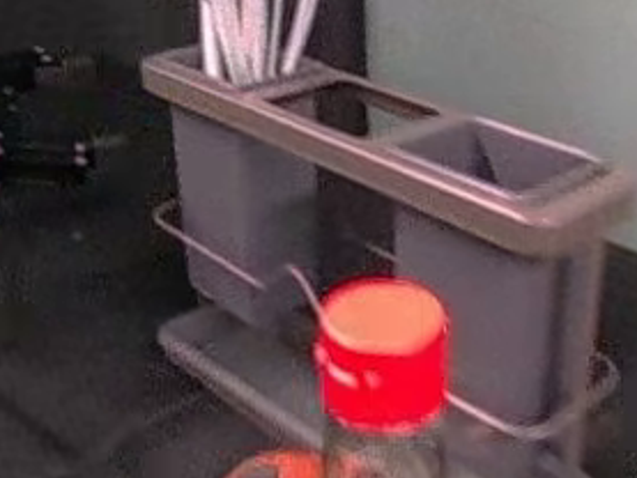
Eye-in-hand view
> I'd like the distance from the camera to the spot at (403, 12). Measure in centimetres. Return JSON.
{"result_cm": 103.7}
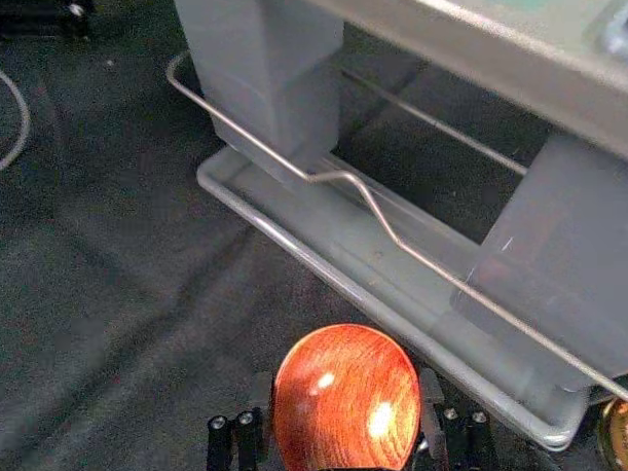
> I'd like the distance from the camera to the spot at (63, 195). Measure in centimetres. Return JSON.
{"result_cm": 25.8}
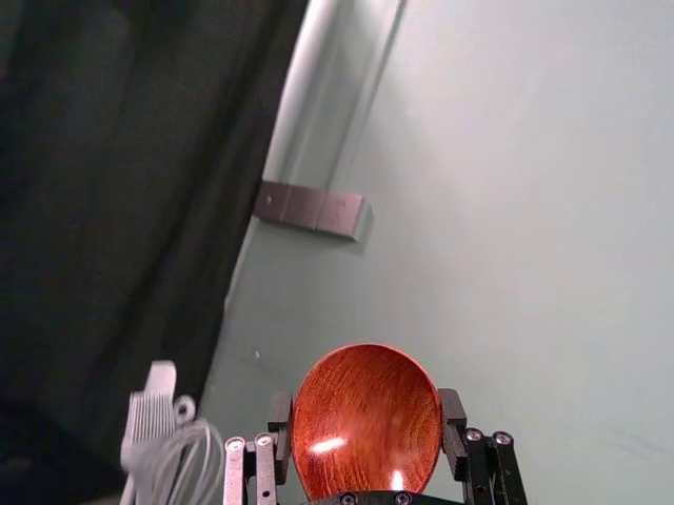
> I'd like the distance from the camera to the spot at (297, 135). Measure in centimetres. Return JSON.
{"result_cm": 97.9}
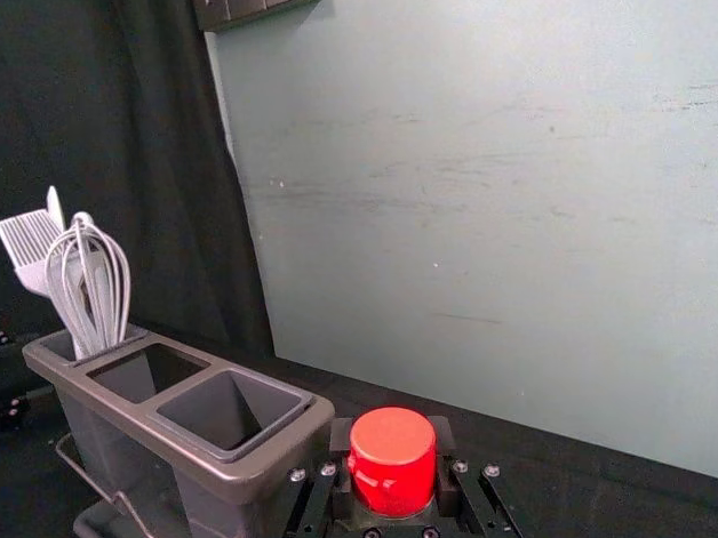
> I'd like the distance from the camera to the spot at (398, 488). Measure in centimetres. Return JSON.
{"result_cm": 12.4}
